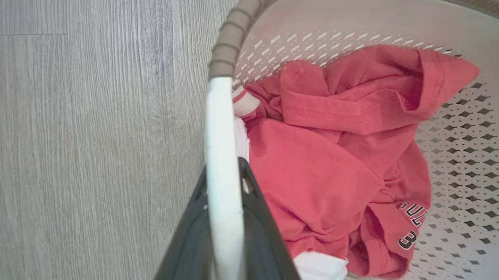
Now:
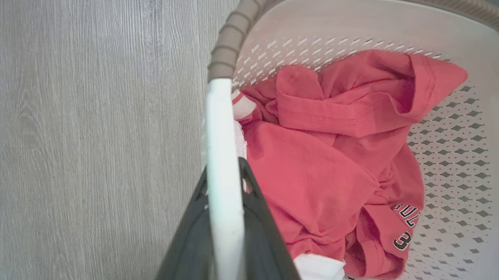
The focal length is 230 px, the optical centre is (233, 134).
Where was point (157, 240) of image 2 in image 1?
out of view
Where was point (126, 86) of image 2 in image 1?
[121, 185]
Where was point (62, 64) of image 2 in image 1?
[19, 162]
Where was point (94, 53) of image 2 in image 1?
[70, 139]
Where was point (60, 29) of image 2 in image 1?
[16, 107]
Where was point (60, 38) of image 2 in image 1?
[16, 121]
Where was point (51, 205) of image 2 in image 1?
out of view
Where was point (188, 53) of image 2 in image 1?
hidden
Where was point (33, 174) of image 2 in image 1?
out of view
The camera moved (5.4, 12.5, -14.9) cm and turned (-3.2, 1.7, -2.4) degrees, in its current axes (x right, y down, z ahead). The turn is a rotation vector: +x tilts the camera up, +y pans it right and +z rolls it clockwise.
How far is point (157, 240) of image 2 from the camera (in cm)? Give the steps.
Same point in image 1: out of view, so can't triangulate
Depth by eye: about 42.7 cm
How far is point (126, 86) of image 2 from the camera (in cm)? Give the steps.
Same point in image 1: (121, 185)
Lens distortion: small
Corrected for the turn = (121, 185) rotated by (3.2, -1.7, 2.4) degrees = (112, 167)
Parallax in y = 167 - 86 = 81 px
Pixels from centre = 167 - 134 = 33 px
Depth = (focal length * move down - pixels from centre * move ahead) / parallax = (230 * 12.5 - 33 * (-14.9)) / 81 = (2875 - (-491.7)) / 81 = 3366.7 / 81 = 41.6 cm
